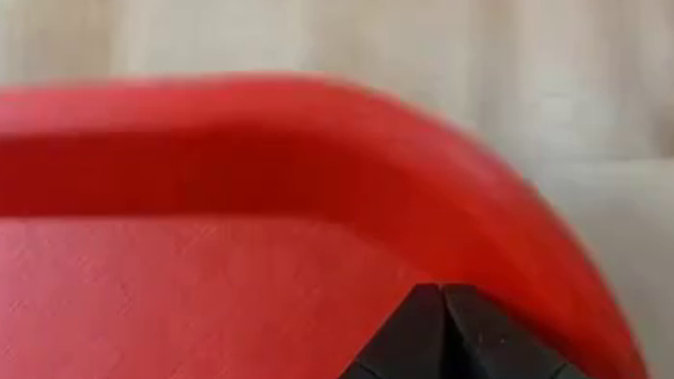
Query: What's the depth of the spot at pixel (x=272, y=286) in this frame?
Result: 12.1 cm from the camera.
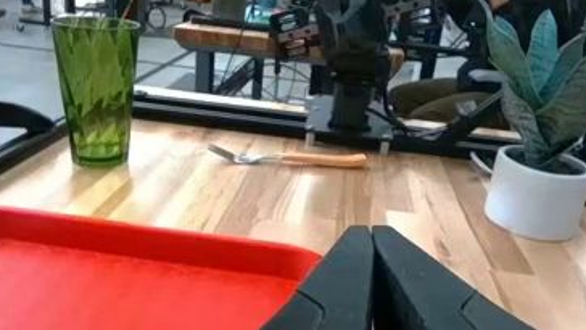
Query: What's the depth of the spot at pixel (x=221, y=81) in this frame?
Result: 215.8 cm from the camera.
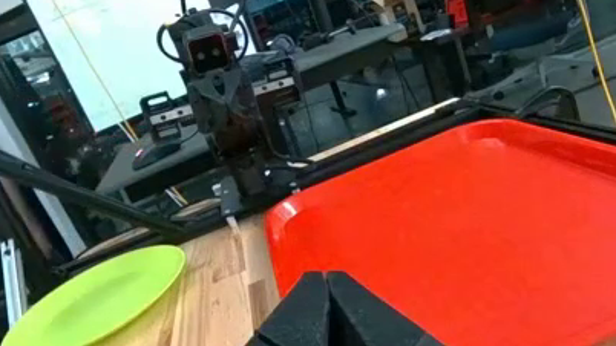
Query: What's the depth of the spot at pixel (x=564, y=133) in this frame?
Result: 57.5 cm from the camera.
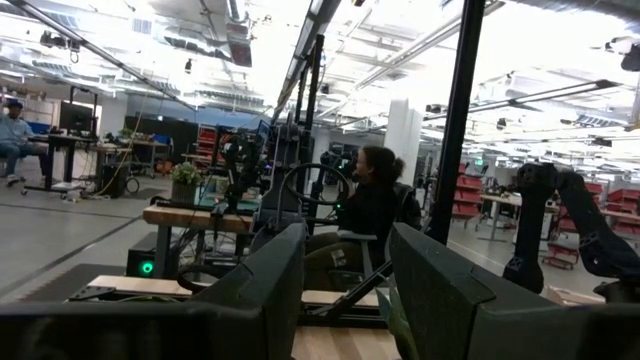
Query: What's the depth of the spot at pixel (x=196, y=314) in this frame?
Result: 3.4 cm from the camera.
